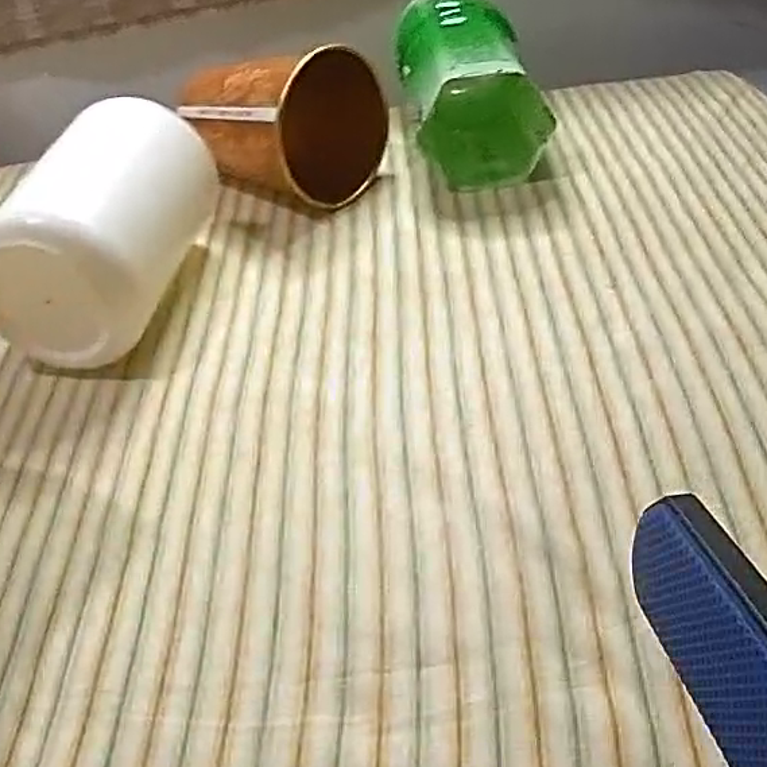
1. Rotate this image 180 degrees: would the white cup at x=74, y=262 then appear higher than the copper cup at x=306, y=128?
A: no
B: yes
B
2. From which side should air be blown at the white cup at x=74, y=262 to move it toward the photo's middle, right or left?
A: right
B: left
B
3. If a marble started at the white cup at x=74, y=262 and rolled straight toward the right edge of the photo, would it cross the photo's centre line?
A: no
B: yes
B
